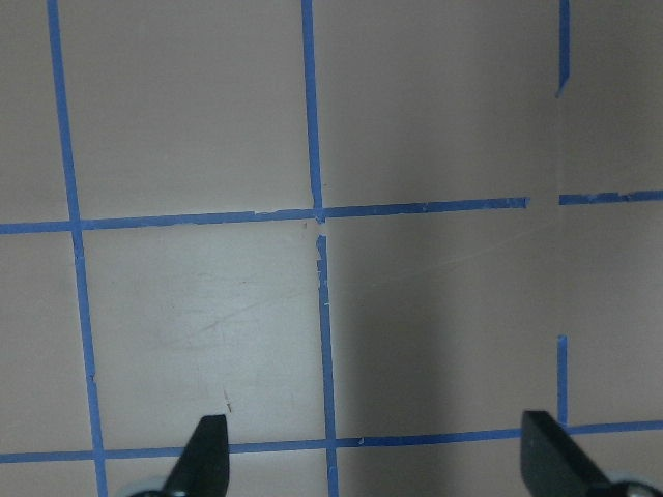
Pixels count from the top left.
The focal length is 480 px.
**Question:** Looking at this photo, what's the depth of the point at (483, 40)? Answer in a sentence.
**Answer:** The distance from the camera to the point at (483, 40) is 17.9 inches.

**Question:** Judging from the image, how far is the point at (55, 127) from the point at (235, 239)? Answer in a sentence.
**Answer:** As the crow flies, the point at (55, 127) to the point at (235, 239) is 8.0 inches.

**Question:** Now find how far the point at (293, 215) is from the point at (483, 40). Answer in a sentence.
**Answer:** In the real scene, the point at (483, 40) and the point at (293, 215) are separated by 9.7 inches, point to point.

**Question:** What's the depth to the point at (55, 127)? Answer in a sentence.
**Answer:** The camera sees the point at (55, 127) at a depth of 18.2 inches.

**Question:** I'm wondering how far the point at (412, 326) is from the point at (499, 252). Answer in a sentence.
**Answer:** From the point at (499, 252) to the point at (412, 326) it is 4.5 inches.

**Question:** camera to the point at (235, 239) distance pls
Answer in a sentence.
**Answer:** Measured from the camera, the point at (235, 239) is 18.7 inches away.

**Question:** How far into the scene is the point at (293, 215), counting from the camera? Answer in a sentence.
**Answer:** As far as I can tell, the point at (293, 215) is 18.6 inches from the camera.

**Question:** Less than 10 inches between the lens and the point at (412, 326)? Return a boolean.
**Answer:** false

